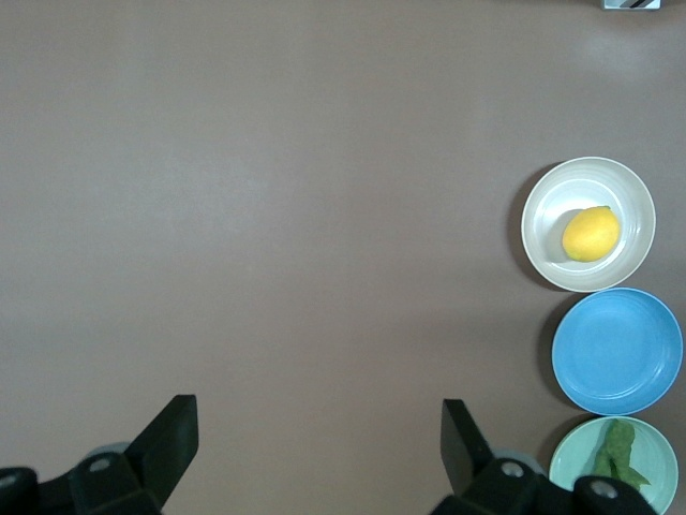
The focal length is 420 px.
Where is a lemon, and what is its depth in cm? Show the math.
Position in the image: (592, 233)
Edges: (577, 213), (604, 254)
Apparent size = √((604 − 577)² + (254 − 213)²) = 49 px
Real size ≈ 6.6 cm
Depth = focal length × real size ÷ apparent size = 420 × 6.6 ÷ 49 = 56.6 cm
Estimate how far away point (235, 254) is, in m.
0.62
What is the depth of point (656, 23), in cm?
60.0
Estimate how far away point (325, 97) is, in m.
0.60
